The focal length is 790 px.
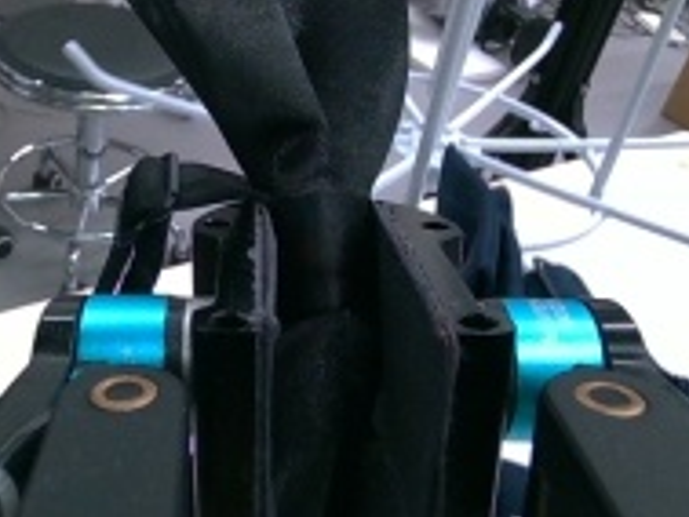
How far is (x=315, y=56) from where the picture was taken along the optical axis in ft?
0.301

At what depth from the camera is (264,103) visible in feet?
0.279

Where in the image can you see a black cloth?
(293, 85)

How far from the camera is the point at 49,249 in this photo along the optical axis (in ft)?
4.665

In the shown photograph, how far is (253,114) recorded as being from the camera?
0.279 feet

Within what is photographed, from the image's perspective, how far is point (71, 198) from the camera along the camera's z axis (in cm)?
139.8

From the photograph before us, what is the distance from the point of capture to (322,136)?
88 mm

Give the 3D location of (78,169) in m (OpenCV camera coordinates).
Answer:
(-0.470, -0.158, 1.340)

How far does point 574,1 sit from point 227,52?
1580mm

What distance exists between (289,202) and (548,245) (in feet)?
1.709

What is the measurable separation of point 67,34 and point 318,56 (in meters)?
1.209

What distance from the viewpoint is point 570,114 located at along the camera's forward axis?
64.30 inches

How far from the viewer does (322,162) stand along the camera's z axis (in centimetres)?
8.8

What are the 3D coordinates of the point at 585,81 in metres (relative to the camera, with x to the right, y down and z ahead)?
(0.461, -0.347, 1.596)

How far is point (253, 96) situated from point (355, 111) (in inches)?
0.52
